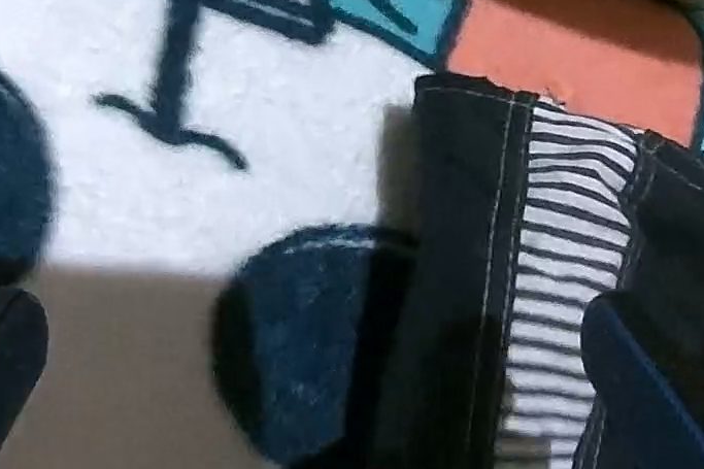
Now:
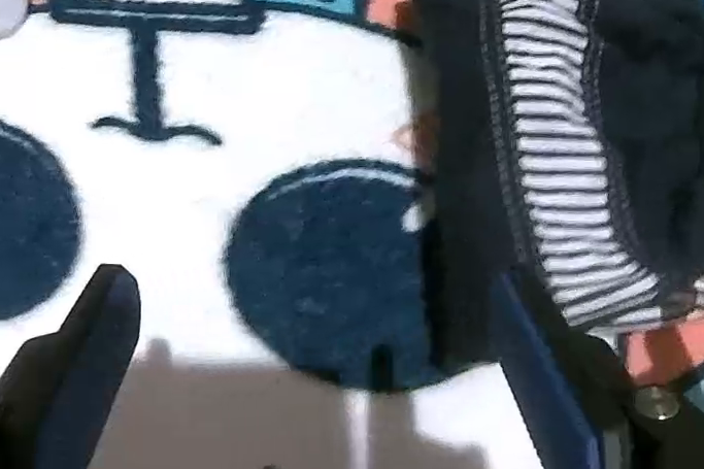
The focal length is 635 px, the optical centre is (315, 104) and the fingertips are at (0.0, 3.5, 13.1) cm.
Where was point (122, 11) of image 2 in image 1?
out of view
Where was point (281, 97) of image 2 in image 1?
[329, 131]
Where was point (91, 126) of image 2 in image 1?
[94, 100]
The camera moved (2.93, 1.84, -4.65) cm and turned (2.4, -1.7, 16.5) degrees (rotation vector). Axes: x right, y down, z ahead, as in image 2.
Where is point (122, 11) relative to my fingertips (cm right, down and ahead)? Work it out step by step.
In image 1: out of view, so can't triangulate
Depth: about 28.2 cm
Right of the camera: about -8.9 cm
Down from the camera: about -4.3 cm
From the fingertips = (right, down, depth) - fingertips = (-8.9, -4.3, 28.2) - (0.0, 3.5, 13.1) = (-8.9, -7.8, 15.1) cm
Between the fingers? no
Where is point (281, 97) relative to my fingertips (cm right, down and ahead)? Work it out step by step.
In image 1: (329, 131)
Lens distortion: small
With the camera's turn undone = (329, 131) rotated by (-2.4, 1.7, -16.5) degrees = (359, 150)
Shift in x = 359 - 281 = 78 px
Pixels from centre = 359 - 315 = 44 px
Depth = (focal length * move right - pixels from centre * move ahead) / shift = (635 * 2.93 - 44 * (-4.65)) / 78 = (1860.55 - (-204.6)) / 78 = 2065.15 / 78 = 26.5 cm
Right of the camera = (x - centre x) * depth / focal length = (281 - 315) * 26.5 / 635 = -1.4 cm
Down from the camera = (y - centre y) * depth / focal length = (97 - 104) * 26.5 / 635 = -0.3 cm
From the fingertips = (right, down, depth) - fingertips = (-1.4, -0.3, 26.5) - (0.0, 3.5, 13.1) = (-1.4, -3.8, 13.4) cm
Between the fingers? no
